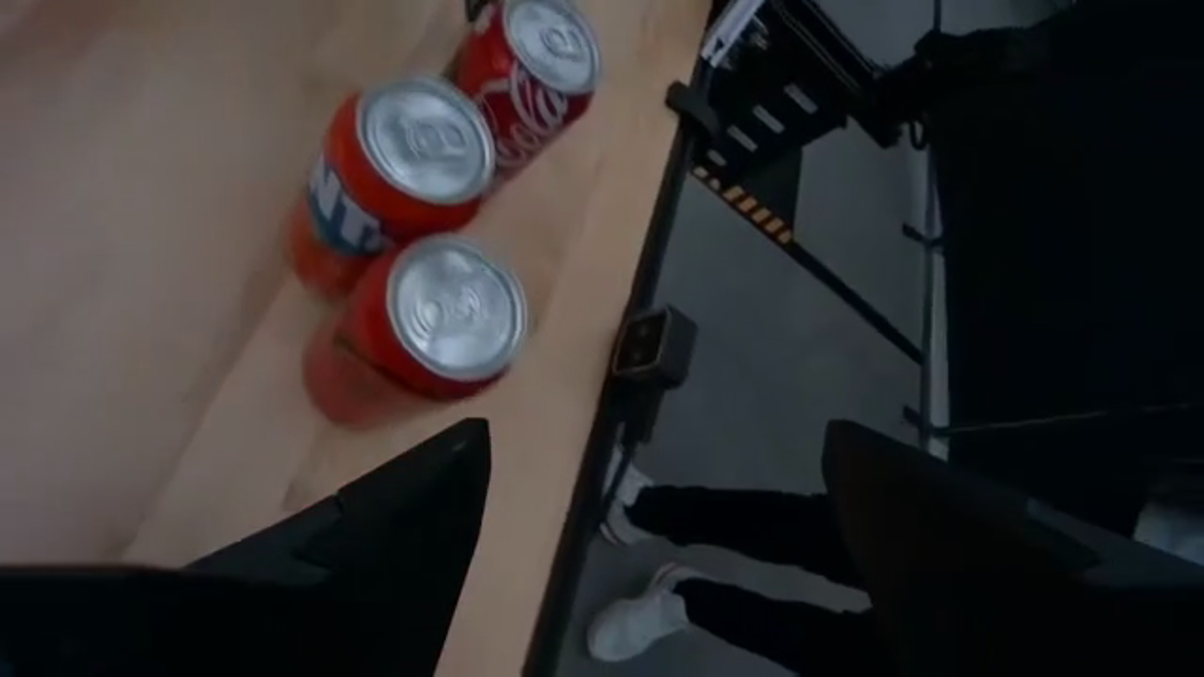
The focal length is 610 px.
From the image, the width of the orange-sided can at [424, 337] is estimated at 5.4 cm.
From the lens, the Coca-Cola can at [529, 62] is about 27.0 cm away.
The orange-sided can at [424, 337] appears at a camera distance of 21.3 cm.
